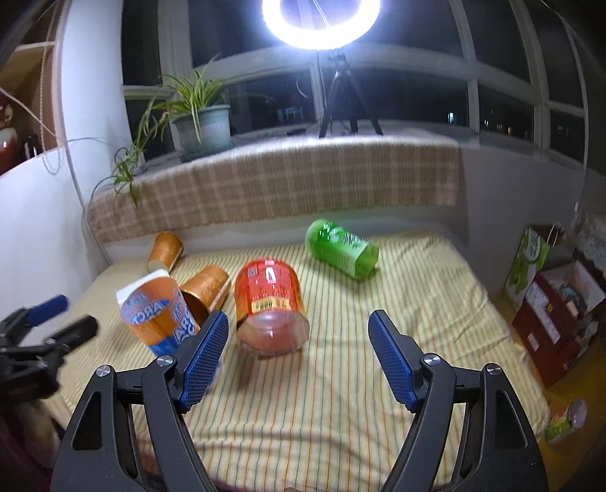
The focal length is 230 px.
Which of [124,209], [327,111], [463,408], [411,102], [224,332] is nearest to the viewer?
[224,332]

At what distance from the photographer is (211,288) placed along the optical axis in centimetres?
30.1

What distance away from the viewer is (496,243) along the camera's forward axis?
1.517 ft

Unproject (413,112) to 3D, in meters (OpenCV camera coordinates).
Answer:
(0.607, -0.737, 0.959)

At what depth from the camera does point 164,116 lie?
411 mm

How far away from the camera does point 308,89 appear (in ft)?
3.10

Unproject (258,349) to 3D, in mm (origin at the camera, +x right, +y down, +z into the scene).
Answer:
(-45, 109, 243)

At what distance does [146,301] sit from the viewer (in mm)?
179

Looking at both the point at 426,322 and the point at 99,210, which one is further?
the point at 99,210

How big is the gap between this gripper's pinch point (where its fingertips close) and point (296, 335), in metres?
0.13

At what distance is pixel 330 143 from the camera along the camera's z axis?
38.0cm

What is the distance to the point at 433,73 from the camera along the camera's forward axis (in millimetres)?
804

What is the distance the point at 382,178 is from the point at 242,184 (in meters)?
0.26

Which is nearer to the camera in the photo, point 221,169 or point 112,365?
point 112,365

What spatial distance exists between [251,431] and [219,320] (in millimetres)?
160

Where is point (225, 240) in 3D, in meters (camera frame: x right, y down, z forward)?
(-0.160, -0.025, 0.493)

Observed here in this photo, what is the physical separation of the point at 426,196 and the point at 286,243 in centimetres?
30.6

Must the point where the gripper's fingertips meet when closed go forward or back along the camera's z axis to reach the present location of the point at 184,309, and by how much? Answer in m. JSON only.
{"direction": "forward", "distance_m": 0.058}

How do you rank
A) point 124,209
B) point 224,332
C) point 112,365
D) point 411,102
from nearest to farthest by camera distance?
point 224,332 → point 112,365 → point 124,209 → point 411,102

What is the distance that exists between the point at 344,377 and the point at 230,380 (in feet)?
0.42

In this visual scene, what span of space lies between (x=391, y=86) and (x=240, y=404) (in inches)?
52.32

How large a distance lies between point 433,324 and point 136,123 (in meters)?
1.14

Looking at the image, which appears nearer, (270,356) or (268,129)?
(270,356)

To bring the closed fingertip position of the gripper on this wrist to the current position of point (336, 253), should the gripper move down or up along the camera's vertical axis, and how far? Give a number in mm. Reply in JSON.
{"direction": "up", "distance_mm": 35}

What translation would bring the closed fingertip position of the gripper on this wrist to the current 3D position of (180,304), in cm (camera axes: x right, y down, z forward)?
(-10.5, 1.0, 5.5)

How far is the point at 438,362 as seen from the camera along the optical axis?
0.06 metres

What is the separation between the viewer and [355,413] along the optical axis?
0.18 metres
